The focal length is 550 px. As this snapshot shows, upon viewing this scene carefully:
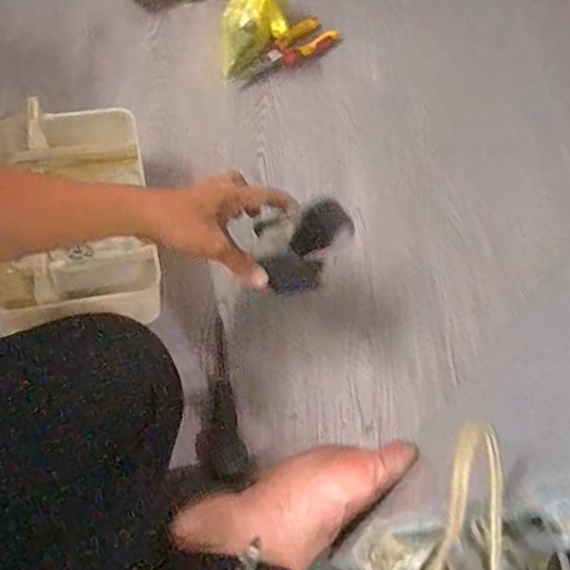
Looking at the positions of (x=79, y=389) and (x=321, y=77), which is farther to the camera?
(x=321, y=77)

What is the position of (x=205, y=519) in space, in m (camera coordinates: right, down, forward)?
(-0.067, 0.192, 0.457)

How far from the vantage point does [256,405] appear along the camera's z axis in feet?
1.90

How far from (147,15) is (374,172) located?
0.42 metres

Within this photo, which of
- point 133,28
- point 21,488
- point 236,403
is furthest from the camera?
point 133,28

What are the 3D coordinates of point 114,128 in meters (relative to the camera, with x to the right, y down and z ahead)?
(-0.192, -0.176, 0.592)

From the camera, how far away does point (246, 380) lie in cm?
58.3

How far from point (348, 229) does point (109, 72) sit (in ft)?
1.48

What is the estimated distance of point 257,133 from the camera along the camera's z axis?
0.75m

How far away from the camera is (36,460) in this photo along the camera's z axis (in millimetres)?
438

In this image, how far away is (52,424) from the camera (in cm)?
44.7

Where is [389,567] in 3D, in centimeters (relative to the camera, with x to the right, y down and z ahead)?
(7.9, 21.9, 45.2)

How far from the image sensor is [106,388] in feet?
1.52

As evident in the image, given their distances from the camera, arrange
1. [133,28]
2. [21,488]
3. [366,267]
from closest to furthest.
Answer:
[21,488] < [366,267] < [133,28]

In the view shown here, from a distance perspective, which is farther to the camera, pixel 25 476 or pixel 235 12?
pixel 235 12

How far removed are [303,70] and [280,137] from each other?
0.443ft

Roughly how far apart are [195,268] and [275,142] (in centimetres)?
27.4

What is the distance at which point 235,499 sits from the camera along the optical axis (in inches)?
18.72

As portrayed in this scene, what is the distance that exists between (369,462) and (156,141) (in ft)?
1.57

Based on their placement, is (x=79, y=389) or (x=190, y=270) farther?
(x=190, y=270)

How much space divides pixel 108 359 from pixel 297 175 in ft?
1.34

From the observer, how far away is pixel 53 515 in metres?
0.43

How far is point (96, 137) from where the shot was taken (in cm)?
58.6
